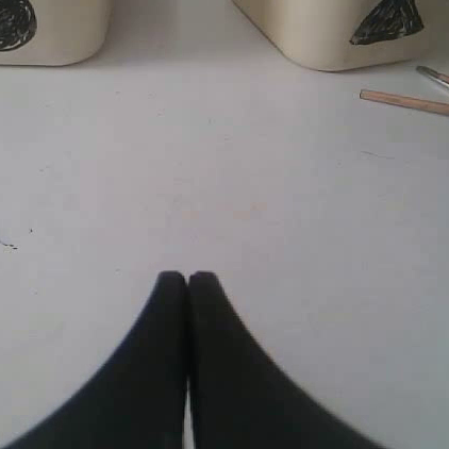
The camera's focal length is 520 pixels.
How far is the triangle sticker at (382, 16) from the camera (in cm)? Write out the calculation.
True span ~ 5.2 cm
Endpoints: (359, 25), (415, 4)
Span in pixels = sqrt((415 - 359)**2 + (25 - 4)**2) = 60 px
Depth = focal length * true span / span in pixels = 520 * 5.2 / 60 = 45.1 cm
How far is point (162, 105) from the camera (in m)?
0.439
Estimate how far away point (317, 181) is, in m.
0.363
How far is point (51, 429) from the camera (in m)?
0.063
